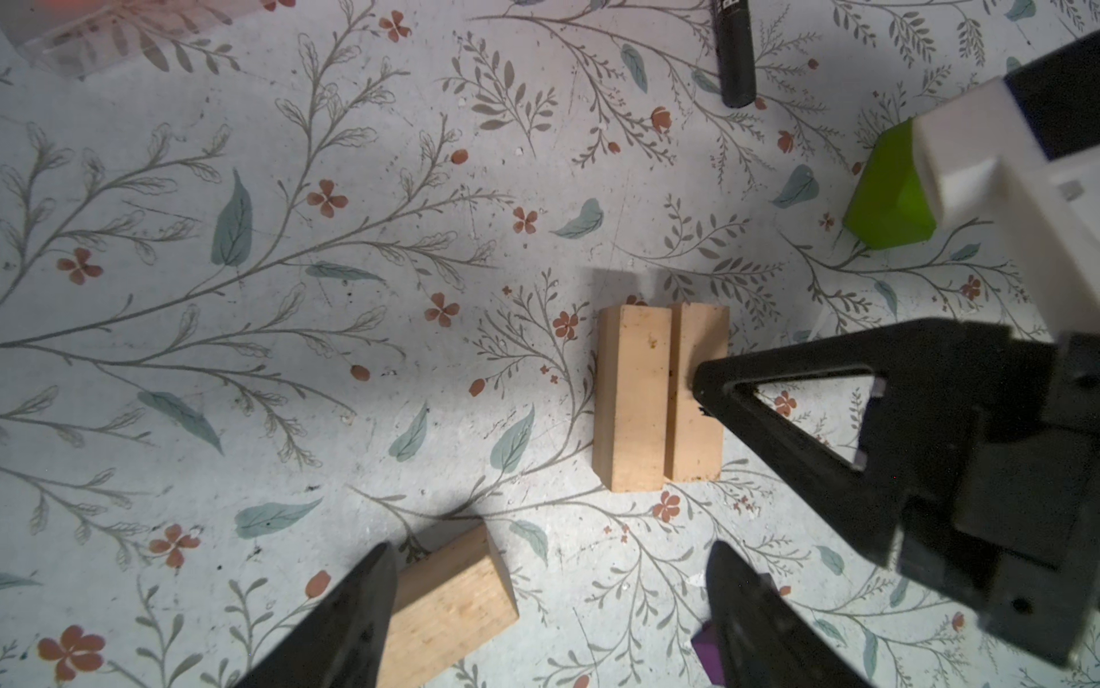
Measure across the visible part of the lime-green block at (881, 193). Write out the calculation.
True size ~ 5.5 cm
Edges: (872, 151), (894, 246)
Apparent size = sqrt((894 - 872)**2 + (246 - 151)**2) = 98 px
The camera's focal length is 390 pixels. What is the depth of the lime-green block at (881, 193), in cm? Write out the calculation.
Distance from the camera = focal length * true size / apparent size = 390 * 5.5 / 98 = 21.9 cm
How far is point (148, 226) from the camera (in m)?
0.147
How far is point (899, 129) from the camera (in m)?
0.222
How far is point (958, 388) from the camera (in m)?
0.102
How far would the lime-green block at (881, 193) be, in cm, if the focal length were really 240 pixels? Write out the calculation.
Distance from the camera = focal length * true size / apparent size = 240 * 5.5 / 98 = 13.5 cm
